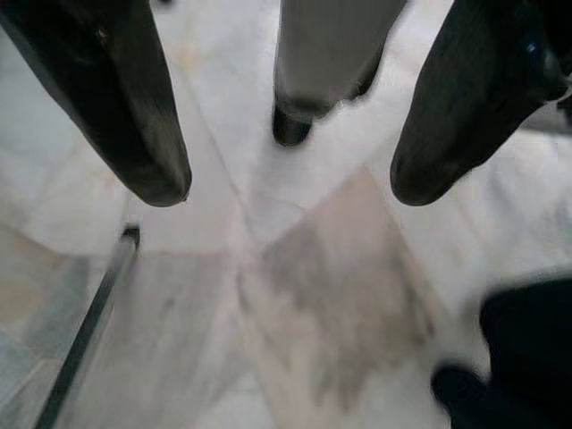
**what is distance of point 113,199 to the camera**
58.5 centimeters

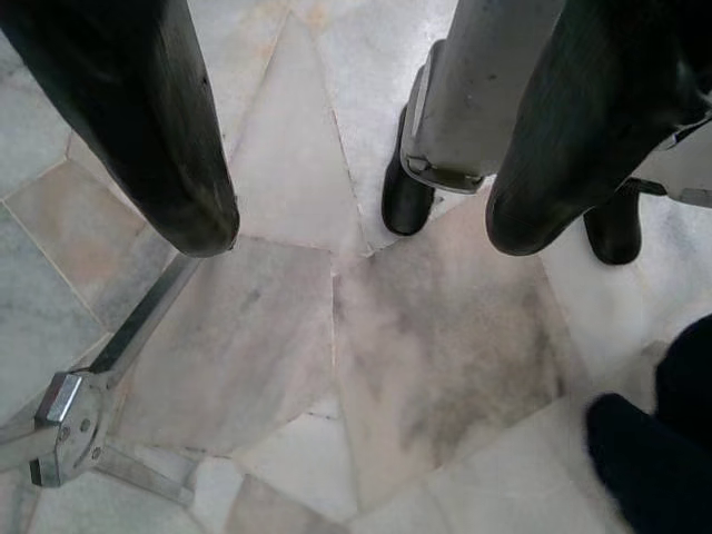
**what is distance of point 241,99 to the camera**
63.9 centimeters

